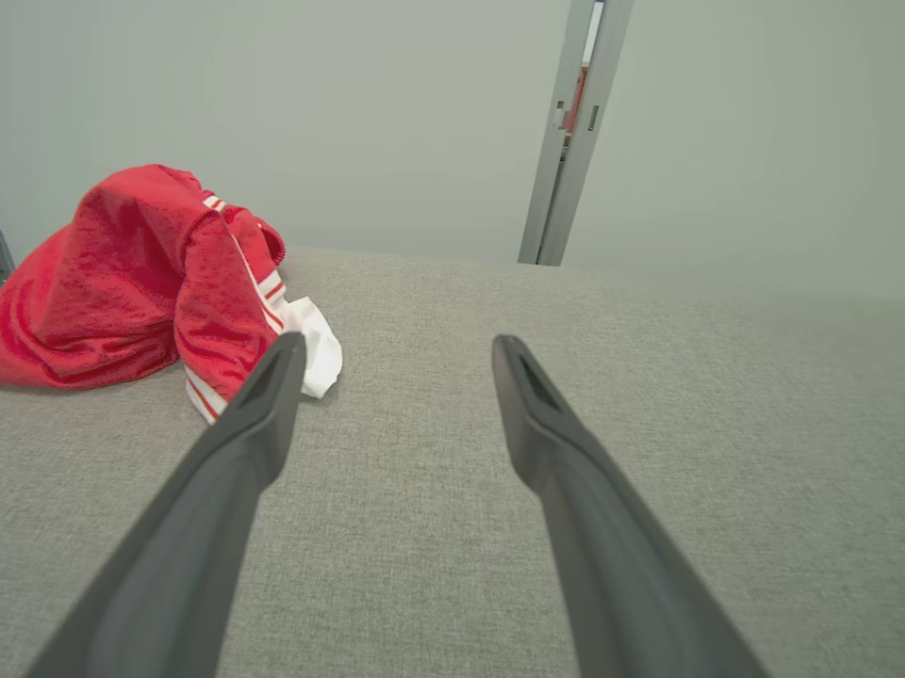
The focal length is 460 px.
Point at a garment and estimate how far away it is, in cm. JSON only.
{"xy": [147, 288], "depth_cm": 27.4}
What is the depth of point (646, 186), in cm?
71.4
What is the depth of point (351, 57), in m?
0.653
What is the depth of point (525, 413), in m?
0.082
